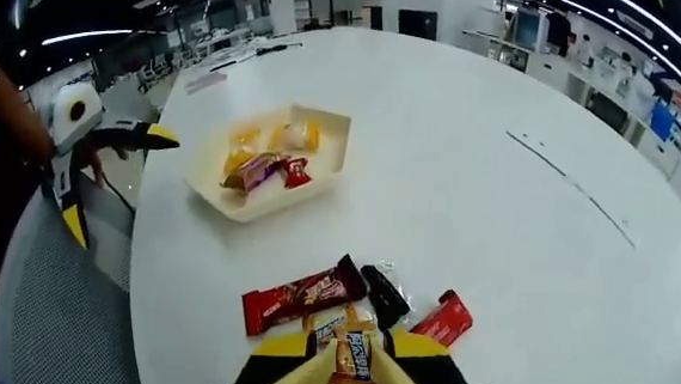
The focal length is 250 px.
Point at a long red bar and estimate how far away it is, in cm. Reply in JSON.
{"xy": [301, 294], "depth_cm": 18.0}
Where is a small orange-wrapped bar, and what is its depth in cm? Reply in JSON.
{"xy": [355, 357], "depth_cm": 11.5}
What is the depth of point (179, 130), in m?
0.426
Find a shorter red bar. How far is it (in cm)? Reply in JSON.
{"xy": [443, 318], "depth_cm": 16.0}
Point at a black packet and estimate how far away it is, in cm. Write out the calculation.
Location: (382, 294)
Edge pixels: (369, 300), (398, 289)
Apparent size = √((398 − 369)² + (300 − 289)²) = 31 px
Real size ≈ 2.3 cm
Distance = focal length × real size ÷ apparent size = 250 × 2.3 ÷ 31 = 18.5 cm
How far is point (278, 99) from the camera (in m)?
0.458
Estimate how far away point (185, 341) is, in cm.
16.3
